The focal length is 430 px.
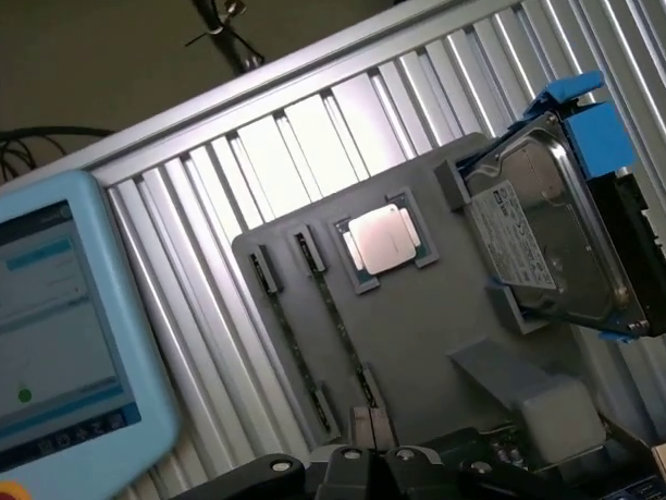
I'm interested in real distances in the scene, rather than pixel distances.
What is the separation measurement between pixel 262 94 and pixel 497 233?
0.207 metres

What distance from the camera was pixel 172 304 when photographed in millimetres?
330

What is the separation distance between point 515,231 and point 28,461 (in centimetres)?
35.2

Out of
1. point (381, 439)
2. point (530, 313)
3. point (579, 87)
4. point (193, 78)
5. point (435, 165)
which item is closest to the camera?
point (381, 439)

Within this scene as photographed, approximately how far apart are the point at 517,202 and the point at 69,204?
0.293 m

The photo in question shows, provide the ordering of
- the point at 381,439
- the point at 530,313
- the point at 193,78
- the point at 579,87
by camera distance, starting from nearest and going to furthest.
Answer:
the point at 381,439, the point at 579,87, the point at 530,313, the point at 193,78

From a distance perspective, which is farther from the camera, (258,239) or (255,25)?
(255,25)

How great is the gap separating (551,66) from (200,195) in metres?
0.288

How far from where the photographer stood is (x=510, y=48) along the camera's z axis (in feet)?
1.082

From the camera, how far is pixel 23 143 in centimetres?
125.0

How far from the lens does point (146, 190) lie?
1.102ft

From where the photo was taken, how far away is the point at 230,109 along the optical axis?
1.108 feet

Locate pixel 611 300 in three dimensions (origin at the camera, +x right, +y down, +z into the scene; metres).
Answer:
(0.116, 0.021, 0.177)

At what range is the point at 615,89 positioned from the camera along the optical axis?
0.328 meters

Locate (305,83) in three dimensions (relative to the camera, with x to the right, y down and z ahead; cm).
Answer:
(-2.1, -12.8, 33.2)

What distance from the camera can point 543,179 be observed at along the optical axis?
189 mm

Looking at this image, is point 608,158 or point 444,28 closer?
point 608,158

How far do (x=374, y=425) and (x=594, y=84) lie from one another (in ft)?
0.485

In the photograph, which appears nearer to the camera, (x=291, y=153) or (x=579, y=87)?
(x=579, y=87)

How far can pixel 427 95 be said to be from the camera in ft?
1.080

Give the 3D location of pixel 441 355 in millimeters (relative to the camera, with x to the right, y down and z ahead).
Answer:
(80, 78, 315)

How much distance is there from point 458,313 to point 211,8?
40.4 cm

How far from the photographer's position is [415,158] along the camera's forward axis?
0.322m
